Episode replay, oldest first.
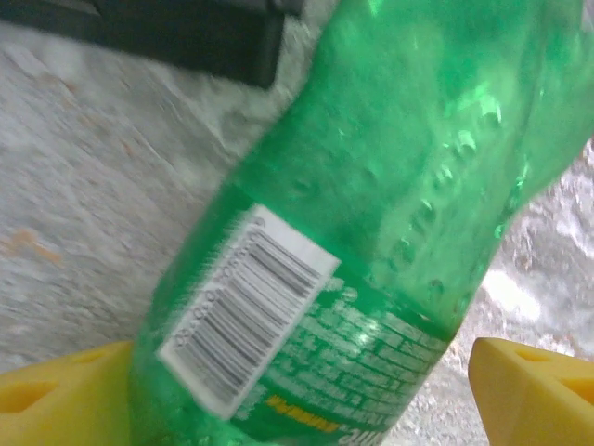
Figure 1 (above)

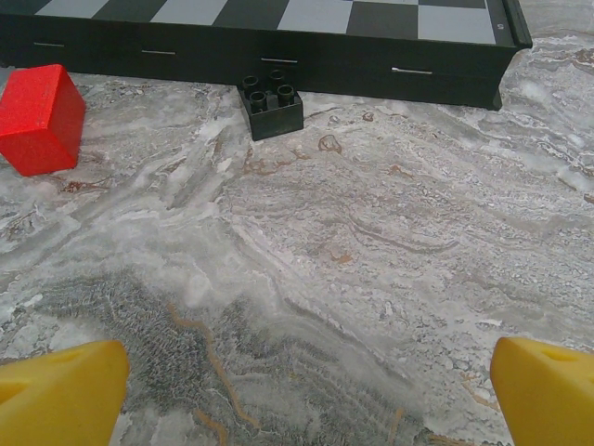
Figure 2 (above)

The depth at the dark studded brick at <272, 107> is 209 mm.
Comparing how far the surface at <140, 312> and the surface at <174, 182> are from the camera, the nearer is the surface at <140, 312>.
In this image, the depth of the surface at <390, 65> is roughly 209 mm.
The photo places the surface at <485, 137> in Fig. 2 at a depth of 209 mm.
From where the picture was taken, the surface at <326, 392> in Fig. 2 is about 135 mm away.
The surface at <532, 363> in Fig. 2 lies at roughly 77 mm from the camera.
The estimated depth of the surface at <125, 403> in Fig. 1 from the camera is 81 mm.
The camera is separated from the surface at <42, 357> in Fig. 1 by 100 mm.
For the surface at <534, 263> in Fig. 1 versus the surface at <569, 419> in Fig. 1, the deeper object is the surface at <534, 263> in Fig. 1.
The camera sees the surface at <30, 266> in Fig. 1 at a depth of 100 mm.
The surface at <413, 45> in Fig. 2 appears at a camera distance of 198 mm.
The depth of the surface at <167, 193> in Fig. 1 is 109 mm.
